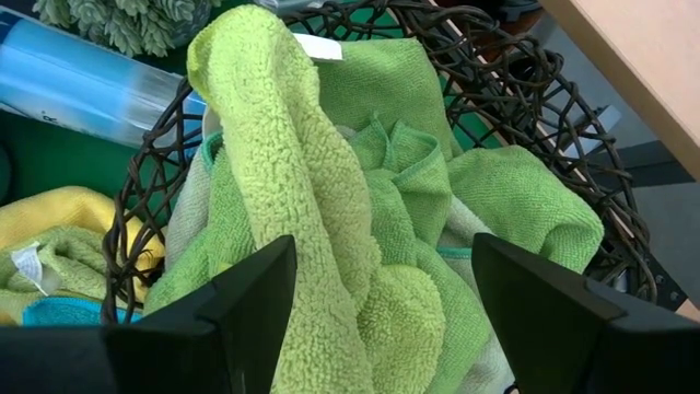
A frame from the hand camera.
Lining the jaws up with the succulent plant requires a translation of 14.7 cm left and 7.8 cm up.
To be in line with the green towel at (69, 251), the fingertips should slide 20.0 cm left.
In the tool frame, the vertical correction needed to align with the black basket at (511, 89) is 3.8 cm up.
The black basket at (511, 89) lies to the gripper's right.
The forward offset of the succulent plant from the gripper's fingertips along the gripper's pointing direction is 14.7 cm.
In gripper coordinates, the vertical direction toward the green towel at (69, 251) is down.
